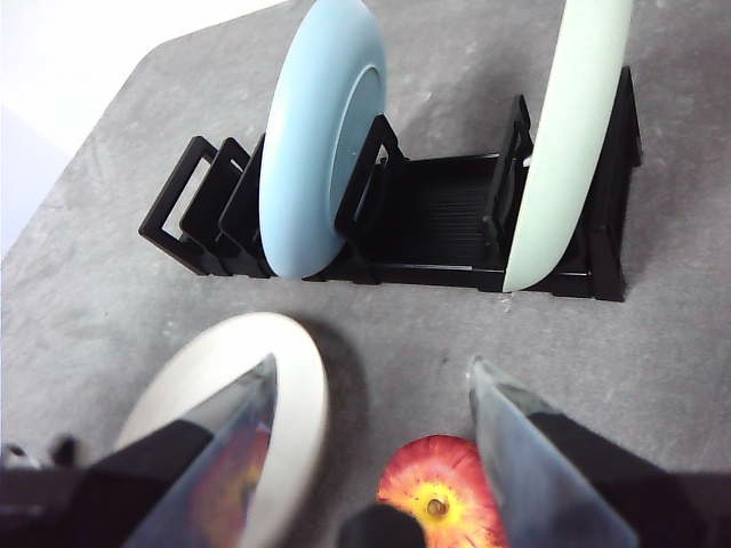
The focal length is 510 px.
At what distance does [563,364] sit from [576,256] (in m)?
0.066

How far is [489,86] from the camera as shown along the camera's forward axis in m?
0.469

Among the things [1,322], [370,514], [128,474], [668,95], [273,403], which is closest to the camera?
[128,474]

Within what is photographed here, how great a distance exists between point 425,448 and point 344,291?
0.188 meters

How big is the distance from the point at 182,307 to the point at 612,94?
0.438m

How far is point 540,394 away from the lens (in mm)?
309

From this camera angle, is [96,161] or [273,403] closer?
[273,403]

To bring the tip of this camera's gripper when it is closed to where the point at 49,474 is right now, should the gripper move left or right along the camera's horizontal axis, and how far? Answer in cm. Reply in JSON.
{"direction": "left", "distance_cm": 3.5}

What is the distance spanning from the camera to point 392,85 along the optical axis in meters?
0.540

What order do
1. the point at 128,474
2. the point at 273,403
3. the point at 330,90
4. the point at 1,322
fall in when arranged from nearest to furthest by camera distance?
the point at 128,474 < the point at 273,403 < the point at 330,90 < the point at 1,322

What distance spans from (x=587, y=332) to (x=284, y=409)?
222 mm

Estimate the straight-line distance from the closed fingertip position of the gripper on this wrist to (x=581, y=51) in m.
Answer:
0.140

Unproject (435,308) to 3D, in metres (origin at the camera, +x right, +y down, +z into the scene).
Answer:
(0.045, 0.027, 0.376)

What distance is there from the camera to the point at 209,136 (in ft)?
2.200

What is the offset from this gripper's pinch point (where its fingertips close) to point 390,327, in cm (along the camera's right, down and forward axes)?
(1.2, 1.5, 25.3)

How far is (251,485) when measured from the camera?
11.2 centimetres

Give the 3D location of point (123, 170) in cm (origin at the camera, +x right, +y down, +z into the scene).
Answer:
(-35.9, -14.6, 74.1)

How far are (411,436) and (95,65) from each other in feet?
2.905

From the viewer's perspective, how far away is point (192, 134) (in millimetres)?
697

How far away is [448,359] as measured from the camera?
35.0 centimetres

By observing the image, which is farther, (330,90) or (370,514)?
(330,90)

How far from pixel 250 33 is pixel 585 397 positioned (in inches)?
28.03

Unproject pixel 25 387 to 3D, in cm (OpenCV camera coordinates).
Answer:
(-38.7, 12.8, 57.4)

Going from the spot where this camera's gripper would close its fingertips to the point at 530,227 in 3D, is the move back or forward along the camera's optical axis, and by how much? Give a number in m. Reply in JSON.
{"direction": "forward", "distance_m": 0.085}

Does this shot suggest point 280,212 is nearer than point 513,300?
Yes

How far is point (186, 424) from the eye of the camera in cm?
9.3

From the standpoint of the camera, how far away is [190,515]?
0.082 meters
